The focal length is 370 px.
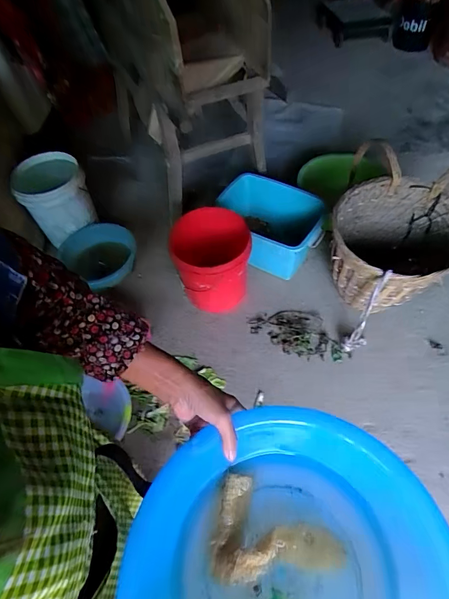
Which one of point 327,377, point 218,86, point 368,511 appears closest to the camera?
point 368,511

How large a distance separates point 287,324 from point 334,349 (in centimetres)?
21.1

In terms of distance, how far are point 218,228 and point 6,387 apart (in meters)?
1.175

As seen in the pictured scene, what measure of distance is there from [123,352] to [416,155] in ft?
6.968

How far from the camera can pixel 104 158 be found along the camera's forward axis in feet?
6.538

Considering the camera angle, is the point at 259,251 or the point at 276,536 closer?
the point at 276,536

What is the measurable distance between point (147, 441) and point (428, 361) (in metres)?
1.095

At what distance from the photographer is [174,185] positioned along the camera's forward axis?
152.8 centimetres

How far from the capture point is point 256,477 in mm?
504

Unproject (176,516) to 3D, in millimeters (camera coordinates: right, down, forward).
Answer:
(-58, 261, 440)

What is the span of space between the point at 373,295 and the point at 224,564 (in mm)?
953

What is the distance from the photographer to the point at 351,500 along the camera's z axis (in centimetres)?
46.1

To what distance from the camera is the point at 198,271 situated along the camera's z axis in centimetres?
128.8

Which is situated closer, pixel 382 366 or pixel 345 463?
pixel 345 463

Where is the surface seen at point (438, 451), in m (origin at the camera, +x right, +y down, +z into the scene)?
(0.716, 0.508, 1.230)

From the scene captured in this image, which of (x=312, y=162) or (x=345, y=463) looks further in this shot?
(x=312, y=162)

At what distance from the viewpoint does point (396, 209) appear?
1398 millimetres

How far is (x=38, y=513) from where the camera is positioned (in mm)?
188

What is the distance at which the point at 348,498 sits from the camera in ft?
1.519

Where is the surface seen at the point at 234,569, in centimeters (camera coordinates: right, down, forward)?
(1.2, 32.5, 44.2)

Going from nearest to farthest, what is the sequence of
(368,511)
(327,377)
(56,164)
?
(368,511) → (327,377) → (56,164)

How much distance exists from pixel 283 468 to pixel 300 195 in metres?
1.277

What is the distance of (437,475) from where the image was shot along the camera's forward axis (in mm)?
1180
